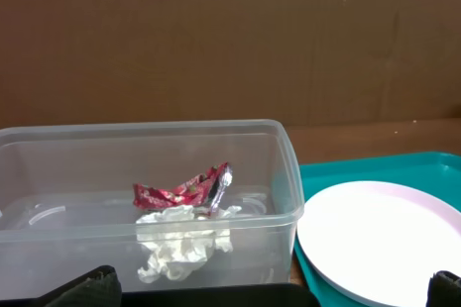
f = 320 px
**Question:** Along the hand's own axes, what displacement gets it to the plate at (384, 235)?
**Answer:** right: 117 mm, down: 142 mm and forward: 209 mm

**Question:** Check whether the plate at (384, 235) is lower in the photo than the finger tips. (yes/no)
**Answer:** no

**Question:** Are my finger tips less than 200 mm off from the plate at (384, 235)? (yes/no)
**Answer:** no

